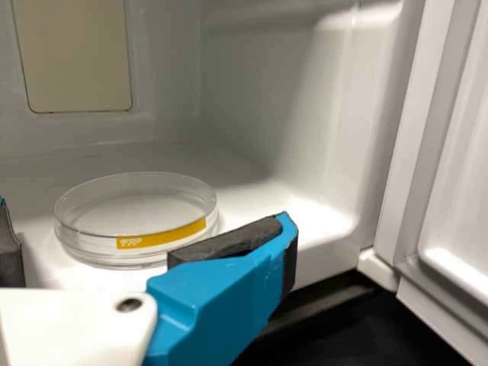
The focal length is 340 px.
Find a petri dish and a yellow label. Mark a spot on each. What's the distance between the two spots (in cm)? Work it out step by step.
Petri dish: pixel (120, 221), depth ≈ 21.7 cm
Yellow label: pixel (134, 242), depth ≈ 17.4 cm
Gap across the image ≈ 2.3 cm
Depth gap = 21.7 - 17.4 = 4.3 cm
Total distance = sqrt(gap across the image^2 + depth gap^2) = sqrt(2.3^2 + 4.3^2) = 4.9 cm
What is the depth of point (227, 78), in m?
0.361
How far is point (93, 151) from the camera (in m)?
0.377
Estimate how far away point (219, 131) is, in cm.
39.0
